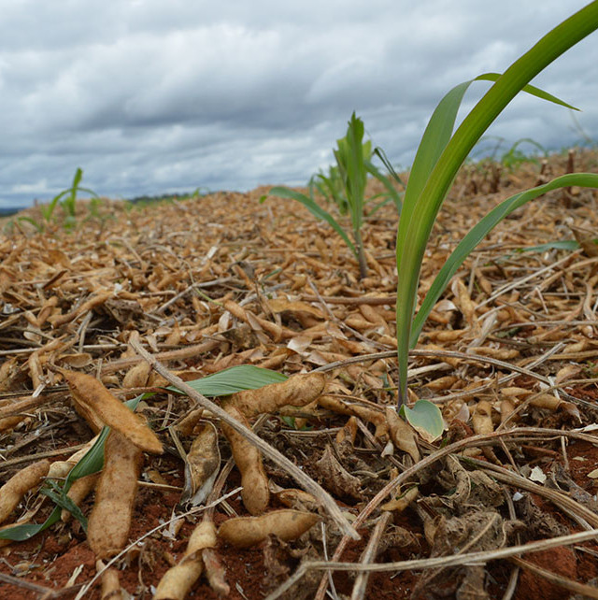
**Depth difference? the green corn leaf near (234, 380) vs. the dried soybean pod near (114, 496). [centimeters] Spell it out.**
Five centimetres.

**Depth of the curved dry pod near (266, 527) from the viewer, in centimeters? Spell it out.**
Twenty-eight centimetres.

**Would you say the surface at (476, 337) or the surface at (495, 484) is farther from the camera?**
The surface at (476, 337).

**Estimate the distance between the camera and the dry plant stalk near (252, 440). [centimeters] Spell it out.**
Twenty-nine centimetres.

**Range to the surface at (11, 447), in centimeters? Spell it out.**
Thirty-five centimetres.

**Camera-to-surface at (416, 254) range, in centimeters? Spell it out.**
Thirty-two centimetres.

